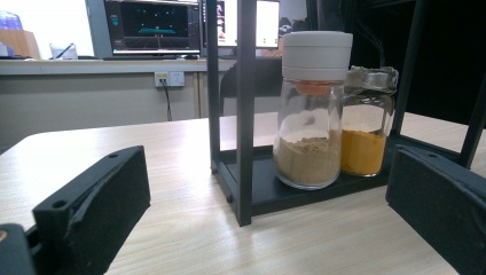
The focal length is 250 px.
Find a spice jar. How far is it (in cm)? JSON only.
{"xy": [316, 49], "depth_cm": 21.1}
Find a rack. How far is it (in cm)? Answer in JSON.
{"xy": [258, 196], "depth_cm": 25.9}
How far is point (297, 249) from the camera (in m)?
0.201
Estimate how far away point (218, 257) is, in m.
0.193
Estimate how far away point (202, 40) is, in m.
1.920
